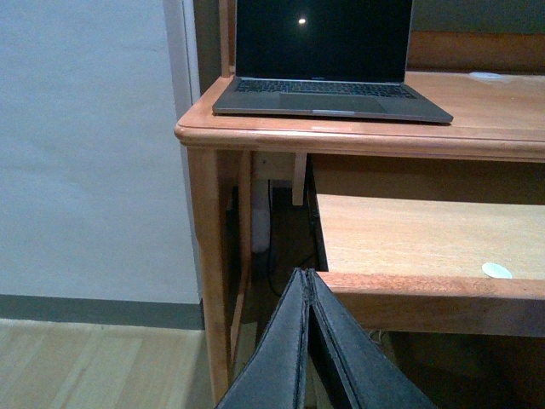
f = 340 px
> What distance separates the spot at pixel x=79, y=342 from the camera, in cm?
93.1
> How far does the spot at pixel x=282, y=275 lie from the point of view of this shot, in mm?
1178
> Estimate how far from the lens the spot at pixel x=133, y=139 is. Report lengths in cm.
69.1
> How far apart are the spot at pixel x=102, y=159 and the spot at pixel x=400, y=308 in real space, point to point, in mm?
667
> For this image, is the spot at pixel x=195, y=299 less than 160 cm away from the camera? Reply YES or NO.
YES
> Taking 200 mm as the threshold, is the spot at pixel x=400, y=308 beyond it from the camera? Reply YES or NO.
YES
